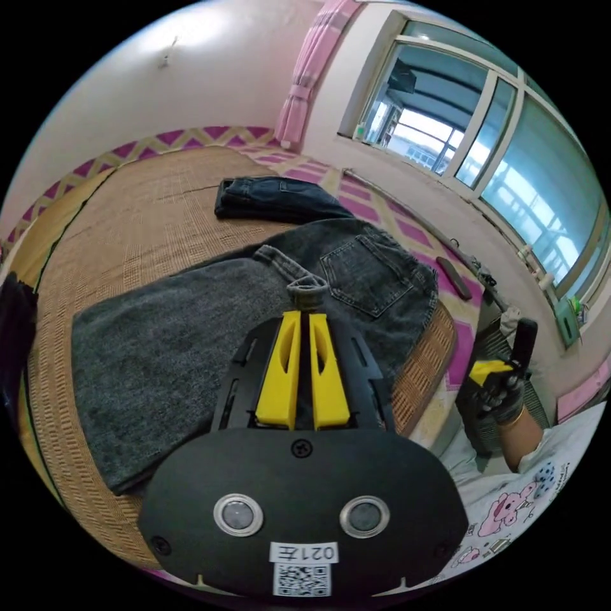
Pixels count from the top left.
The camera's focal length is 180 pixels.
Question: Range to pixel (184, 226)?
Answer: The depth is 295 millimetres.

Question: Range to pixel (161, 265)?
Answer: The depth is 230 millimetres.

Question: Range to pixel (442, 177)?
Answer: The depth is 678 millimetres.

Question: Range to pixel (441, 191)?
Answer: The depth is 700 millimetres.

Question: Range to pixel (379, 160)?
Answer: The depth is 855 millimetres.

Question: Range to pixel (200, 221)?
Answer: The depth is 314 millimetres.

